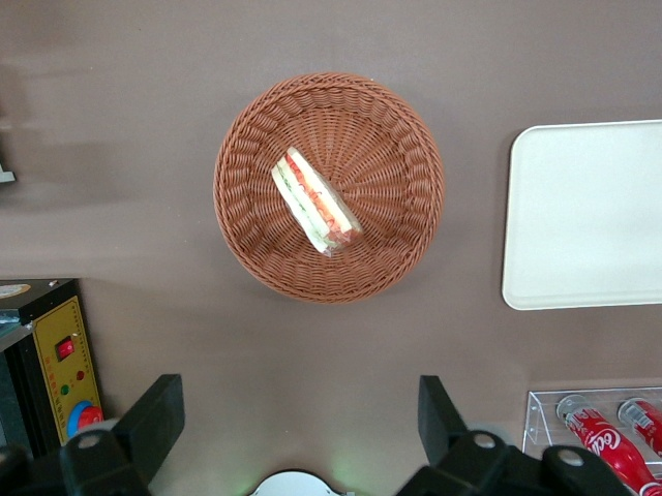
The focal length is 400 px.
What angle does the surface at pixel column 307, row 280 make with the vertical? 34 degrees
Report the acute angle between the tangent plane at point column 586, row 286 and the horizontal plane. 0 degrees
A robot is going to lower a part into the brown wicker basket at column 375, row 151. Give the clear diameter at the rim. 0.273 meters
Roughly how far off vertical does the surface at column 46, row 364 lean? 1 degree
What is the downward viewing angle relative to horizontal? 75 degrees
